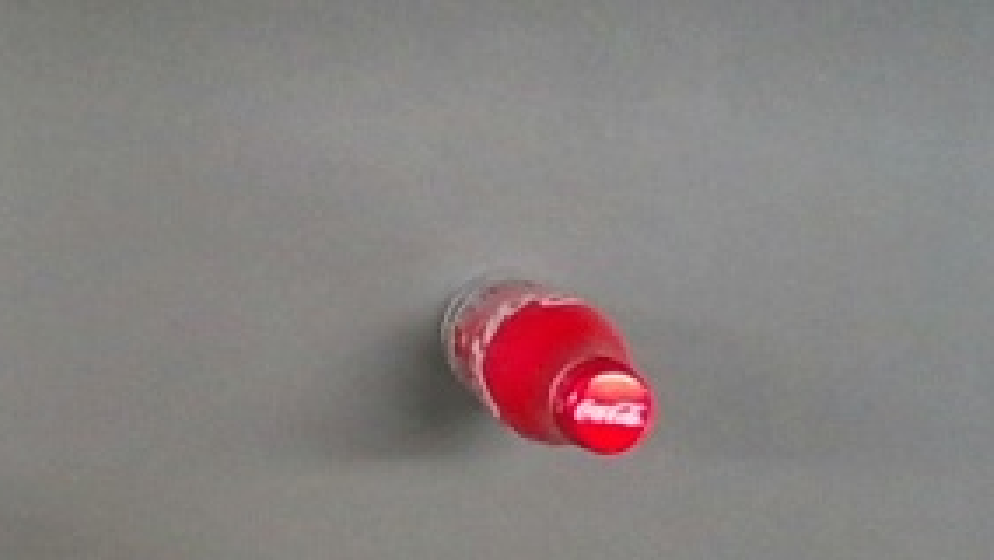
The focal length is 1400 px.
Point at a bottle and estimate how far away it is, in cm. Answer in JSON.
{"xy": [551, 369], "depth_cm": 46.1}
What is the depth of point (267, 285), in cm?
59.0
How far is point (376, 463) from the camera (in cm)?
60.6
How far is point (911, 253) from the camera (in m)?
0.601
